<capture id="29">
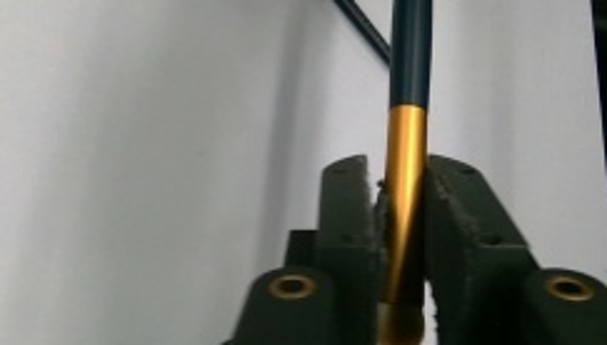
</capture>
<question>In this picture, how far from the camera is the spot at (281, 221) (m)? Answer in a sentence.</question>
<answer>The distance from the camera to the spot at (281, 221) comes out to 0.201 m.</answer>
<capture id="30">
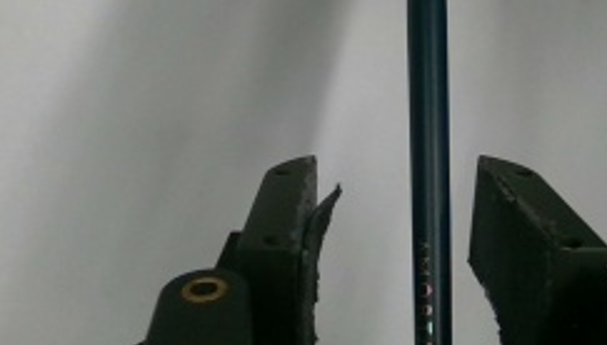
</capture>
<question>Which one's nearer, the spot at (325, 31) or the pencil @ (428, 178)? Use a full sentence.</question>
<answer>Between the spot at (325, 31) and the pencil @ (428, 178), the one more in the foreground is the pencil @ (428, 178).</answer>
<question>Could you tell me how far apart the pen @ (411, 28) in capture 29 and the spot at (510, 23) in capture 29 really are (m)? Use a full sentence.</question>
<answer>The spot at (510, 23) in capture 29 lies at a distance from the pen @ (411, 28) in capture 29 of about 0.142 m.</answer>
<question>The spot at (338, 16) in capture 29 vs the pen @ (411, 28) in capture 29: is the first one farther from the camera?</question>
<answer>Yes.</answer>
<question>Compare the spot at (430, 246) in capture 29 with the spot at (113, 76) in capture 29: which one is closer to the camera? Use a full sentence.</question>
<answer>Between the spot at (430, 246) in capture 29 and the spot at (113, 76) in capture 29, the lens is nearest to the spot at (430, 246) in capture 29.</answer>
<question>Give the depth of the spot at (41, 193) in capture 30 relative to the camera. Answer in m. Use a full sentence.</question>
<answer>The z-distance from the camera to the spot at (41, 193) in capture 30 is 0.207 m.</answer>
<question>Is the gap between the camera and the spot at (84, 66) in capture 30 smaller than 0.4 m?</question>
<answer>Yes.</answer>
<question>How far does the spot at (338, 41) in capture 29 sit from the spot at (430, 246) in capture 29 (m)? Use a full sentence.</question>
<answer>The vector from the spot at (430, 246) in capture 29 to the spot at (338, 41) in capture 29 has a length of 0.142 m.</answer>
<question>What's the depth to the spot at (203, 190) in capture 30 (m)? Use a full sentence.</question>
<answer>The z-distance from the camera to the spot at (203, 190) in capture 30 is 0.203 m.</answer>
